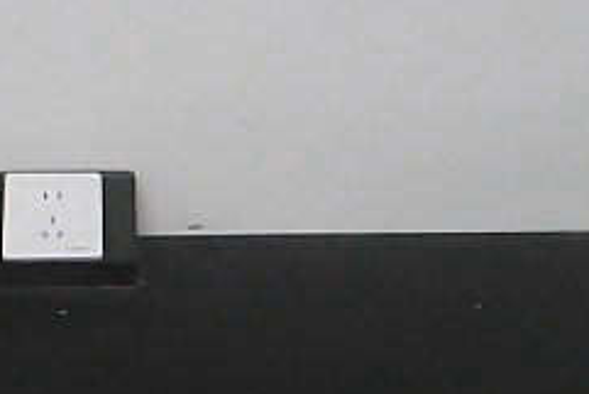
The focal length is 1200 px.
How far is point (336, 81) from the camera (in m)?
1.054
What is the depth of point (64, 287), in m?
1.017
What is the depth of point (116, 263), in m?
1.027
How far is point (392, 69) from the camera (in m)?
1.050
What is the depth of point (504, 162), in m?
1.094
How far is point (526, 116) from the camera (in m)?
1.080
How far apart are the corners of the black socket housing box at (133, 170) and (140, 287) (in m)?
0.112
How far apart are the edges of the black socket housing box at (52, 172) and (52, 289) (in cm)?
11.2
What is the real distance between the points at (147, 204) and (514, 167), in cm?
33.6
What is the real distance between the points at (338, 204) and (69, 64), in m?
0.279
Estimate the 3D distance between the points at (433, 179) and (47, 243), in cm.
35.9
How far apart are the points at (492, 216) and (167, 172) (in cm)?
30.6
